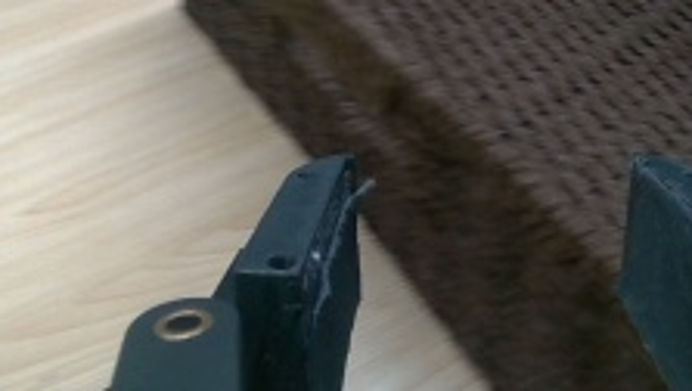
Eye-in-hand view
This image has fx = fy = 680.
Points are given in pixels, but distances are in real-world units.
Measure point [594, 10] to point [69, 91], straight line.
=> 273 millimetres
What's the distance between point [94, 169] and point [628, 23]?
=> 272 millimetres
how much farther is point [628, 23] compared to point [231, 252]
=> 48 millimetres
